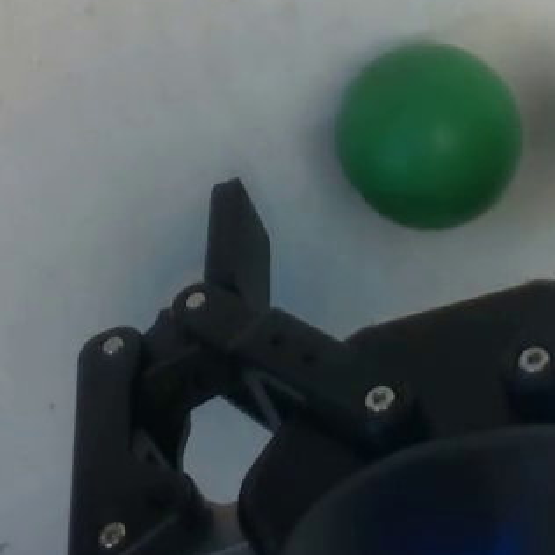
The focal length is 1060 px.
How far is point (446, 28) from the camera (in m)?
0.263
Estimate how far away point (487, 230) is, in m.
0.302
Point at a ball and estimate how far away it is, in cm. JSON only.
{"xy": [427, 136], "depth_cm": 23.8}
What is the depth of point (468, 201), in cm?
24.7
